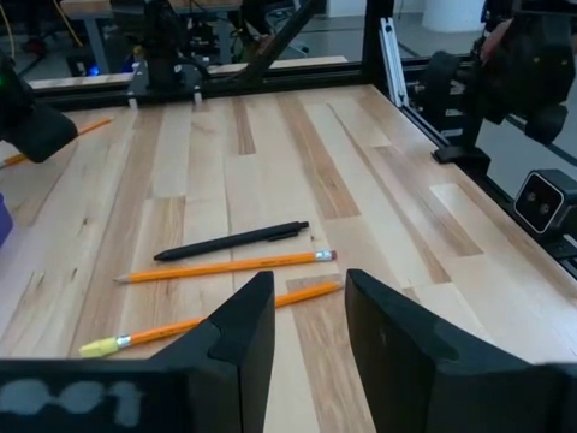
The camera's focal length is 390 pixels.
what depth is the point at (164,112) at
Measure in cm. 61.7 cm
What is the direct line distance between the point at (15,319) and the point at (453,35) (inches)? 165.6 in
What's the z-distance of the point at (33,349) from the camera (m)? 0.272 m
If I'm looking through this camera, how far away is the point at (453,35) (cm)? 367.9 cm
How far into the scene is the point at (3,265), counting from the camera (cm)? 34.2 cm
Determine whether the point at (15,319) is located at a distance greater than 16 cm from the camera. yep
